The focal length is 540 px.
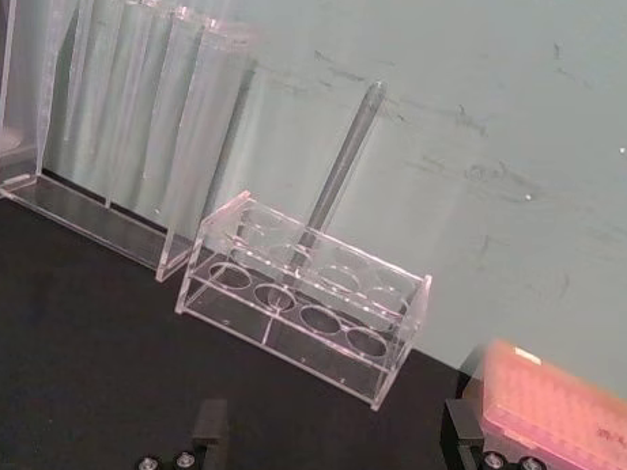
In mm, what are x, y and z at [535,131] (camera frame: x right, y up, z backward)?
(146, 68, -353)

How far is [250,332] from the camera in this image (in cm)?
37.1

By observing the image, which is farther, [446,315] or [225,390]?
[446,315]

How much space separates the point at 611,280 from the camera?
370 millimetres

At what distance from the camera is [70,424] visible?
26.6cm

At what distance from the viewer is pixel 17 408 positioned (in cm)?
26.4

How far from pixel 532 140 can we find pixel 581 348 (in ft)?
0.53

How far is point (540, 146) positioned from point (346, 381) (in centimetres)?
20.4

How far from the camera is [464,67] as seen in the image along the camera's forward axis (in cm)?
35.2

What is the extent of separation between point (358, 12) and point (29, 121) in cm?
25.7

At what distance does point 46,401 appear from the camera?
273 millimetres

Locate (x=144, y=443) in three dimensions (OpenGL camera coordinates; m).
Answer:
(-0.087, -0.108, -0.273)

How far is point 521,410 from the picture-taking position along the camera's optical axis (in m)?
0.32

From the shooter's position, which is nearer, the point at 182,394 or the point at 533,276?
the point at 182,394

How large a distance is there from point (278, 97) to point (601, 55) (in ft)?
0.70

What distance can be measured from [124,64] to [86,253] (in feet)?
0.49

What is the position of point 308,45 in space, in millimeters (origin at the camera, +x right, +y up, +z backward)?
(-4, 133, -378)

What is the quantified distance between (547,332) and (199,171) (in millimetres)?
295

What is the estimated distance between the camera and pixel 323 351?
378 mm

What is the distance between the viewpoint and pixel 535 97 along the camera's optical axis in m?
0.35
